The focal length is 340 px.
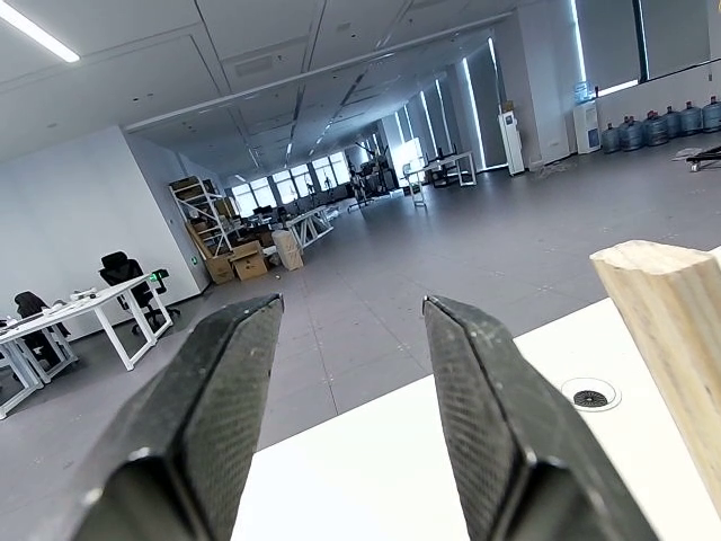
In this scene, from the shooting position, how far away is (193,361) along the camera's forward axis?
0.208 ft

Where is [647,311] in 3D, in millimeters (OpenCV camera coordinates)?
(104, 9, 124)

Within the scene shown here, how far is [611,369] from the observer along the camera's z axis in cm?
38.6

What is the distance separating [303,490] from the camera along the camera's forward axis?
0.367 meters

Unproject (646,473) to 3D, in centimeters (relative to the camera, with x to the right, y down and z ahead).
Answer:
(23.0, 14.9, 27.2)

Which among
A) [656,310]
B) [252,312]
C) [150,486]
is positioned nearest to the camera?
[150,486]

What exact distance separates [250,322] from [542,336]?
1.609 ft

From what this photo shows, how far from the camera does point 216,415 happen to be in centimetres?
6.1

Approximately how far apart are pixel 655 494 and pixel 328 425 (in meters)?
0.330

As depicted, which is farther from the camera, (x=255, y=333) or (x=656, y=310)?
(x=656, y=310)

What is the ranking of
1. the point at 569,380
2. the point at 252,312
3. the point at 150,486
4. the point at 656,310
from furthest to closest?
the point at 569,380 → the point at 656,310 → the point at 252,312 → the point at 150,486

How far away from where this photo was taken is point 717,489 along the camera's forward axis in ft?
0.454

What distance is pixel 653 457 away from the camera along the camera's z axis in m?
0.282

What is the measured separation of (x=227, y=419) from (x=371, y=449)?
36.4 centimetres

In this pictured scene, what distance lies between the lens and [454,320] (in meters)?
0.076

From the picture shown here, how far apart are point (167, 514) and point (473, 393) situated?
54 mm

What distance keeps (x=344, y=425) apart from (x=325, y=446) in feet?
0.120

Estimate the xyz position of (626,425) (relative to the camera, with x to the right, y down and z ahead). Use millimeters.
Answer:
(249, 128, 318)

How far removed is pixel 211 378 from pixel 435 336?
53 mm

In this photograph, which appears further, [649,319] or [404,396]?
[404,396]

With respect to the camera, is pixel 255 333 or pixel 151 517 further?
pixel 255 333

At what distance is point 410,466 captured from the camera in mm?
352

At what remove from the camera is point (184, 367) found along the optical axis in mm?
62
